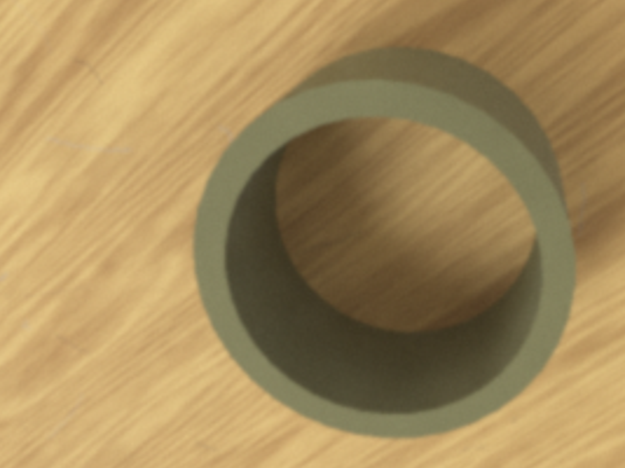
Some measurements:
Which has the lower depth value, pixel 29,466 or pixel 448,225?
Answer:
Pixel 448,225
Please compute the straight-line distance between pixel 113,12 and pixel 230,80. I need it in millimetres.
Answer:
Approx. 34 mm
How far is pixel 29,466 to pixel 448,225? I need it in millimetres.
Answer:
Approx. 176 mm
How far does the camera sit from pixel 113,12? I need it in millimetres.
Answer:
Approx. 240 mm
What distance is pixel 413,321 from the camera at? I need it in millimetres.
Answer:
Approx. 252 mm
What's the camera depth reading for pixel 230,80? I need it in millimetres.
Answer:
Approx. 239 mm
